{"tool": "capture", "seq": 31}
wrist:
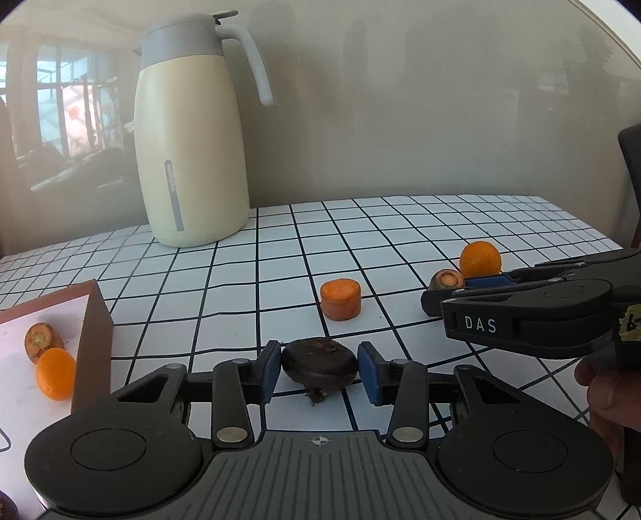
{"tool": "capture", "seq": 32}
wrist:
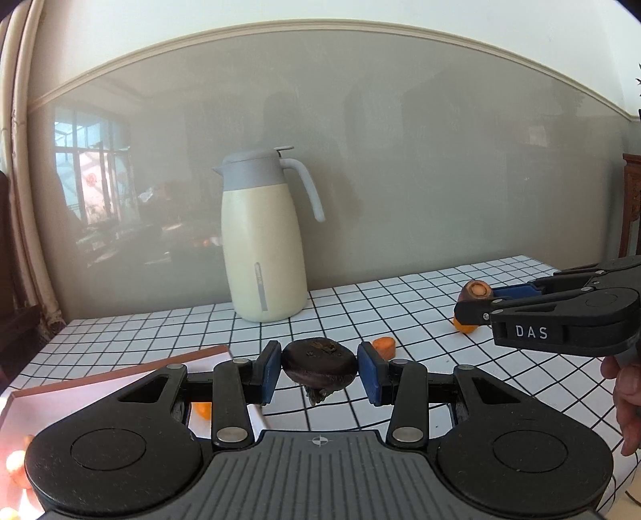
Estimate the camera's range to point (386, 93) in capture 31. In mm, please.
388
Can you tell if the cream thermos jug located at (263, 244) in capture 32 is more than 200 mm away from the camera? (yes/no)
yes
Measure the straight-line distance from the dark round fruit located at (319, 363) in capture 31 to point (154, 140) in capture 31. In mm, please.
276
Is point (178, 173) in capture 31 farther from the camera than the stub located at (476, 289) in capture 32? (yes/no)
yes
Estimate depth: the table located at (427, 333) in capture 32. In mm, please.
402
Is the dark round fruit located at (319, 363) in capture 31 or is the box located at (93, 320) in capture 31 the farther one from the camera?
box
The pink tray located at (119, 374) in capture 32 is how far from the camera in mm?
281
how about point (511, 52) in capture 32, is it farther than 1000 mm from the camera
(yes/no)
no
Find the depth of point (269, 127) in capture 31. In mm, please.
391
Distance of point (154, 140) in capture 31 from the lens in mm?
254
